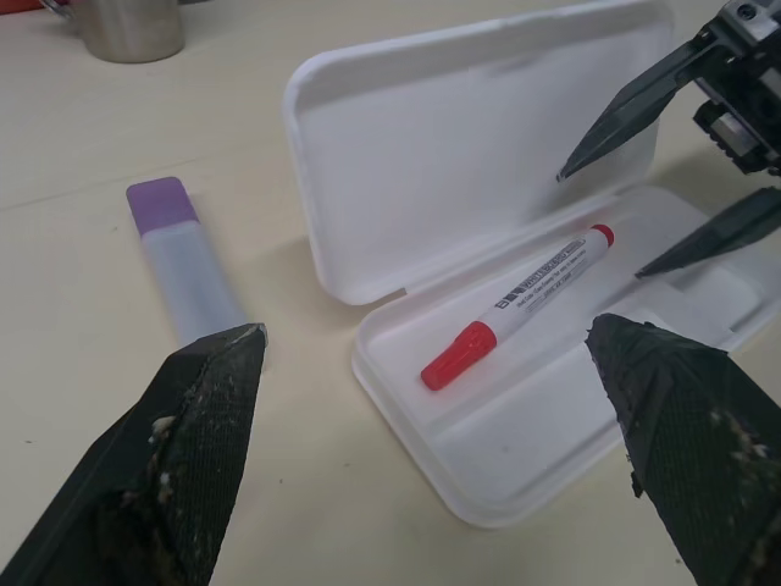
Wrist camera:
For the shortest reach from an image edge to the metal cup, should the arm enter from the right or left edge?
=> left
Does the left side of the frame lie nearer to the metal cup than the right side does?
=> yes
